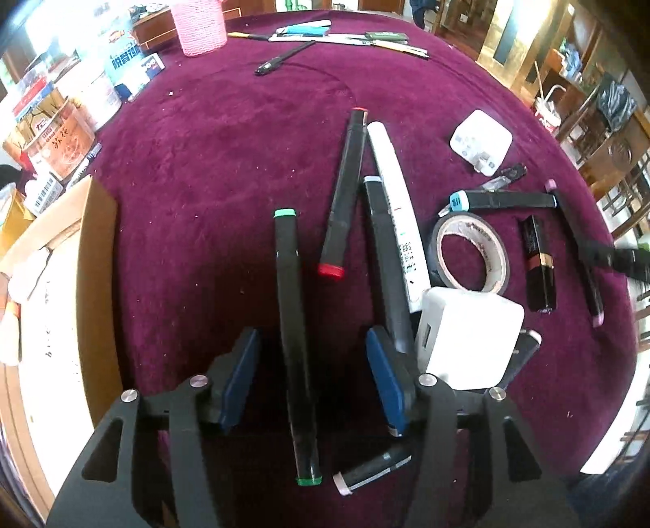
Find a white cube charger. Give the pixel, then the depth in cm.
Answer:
(471, 337), 8.7 cm

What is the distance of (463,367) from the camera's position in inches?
3.55

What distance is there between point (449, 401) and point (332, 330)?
7.3 cm

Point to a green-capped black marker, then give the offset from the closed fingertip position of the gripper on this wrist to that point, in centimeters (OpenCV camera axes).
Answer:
(293, 325), offset (-0.9, -0.8, -1.8)

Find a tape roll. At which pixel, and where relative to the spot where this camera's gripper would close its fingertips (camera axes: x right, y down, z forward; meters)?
(471,252), offset (0.104, -0.044, 0.010)

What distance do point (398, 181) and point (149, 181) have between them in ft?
0.615

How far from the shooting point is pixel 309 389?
10.3 cm

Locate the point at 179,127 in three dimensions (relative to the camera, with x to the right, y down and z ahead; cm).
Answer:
(-12.8, -13.3, 18.8)

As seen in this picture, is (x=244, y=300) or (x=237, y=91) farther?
(x=237, y=91)

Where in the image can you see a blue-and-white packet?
(128, 61)

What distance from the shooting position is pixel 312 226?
14.7cm

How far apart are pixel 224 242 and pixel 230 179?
1.96 inches

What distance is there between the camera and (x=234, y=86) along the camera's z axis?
0.696 feet

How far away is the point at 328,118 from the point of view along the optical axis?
0.609ft

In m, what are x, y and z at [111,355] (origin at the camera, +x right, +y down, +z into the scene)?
(-0.111, 0.049, 0.099)

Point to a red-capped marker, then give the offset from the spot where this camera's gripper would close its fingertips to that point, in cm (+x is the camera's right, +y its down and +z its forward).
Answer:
[345, 190], offset (1.9, -7.9, 0.9)

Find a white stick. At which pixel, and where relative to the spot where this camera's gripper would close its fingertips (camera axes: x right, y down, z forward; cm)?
[396,207], offset (4.9, -6.9, 0.7)

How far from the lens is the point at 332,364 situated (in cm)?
11.9

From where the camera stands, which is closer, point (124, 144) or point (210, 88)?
point (124, 144)

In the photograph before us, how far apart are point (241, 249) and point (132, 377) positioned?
0.107m

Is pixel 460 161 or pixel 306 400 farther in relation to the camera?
pixel 460 161

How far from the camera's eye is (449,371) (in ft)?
0.298

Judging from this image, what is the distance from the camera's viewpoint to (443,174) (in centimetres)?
16.4
